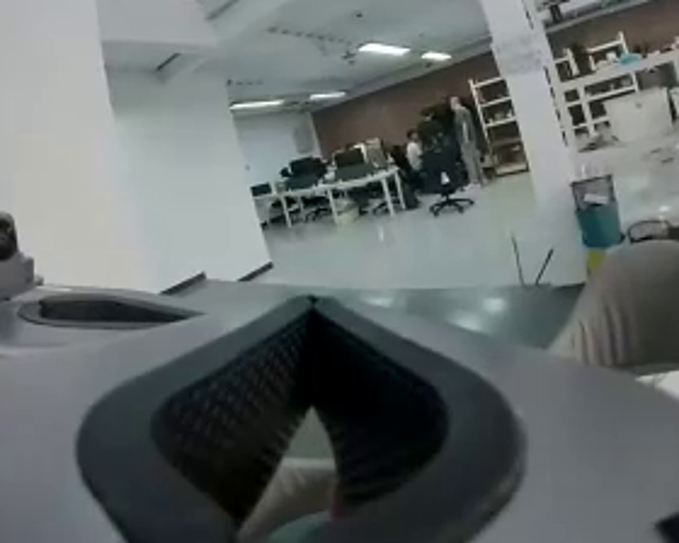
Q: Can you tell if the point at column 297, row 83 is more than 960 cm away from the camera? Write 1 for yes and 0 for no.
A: 0
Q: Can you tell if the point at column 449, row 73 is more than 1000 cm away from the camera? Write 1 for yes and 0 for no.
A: 0
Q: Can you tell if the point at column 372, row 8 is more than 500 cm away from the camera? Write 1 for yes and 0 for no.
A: 0
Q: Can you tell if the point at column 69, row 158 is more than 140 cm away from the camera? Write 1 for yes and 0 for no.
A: 0
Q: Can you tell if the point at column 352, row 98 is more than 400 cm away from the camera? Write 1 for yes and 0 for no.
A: 1
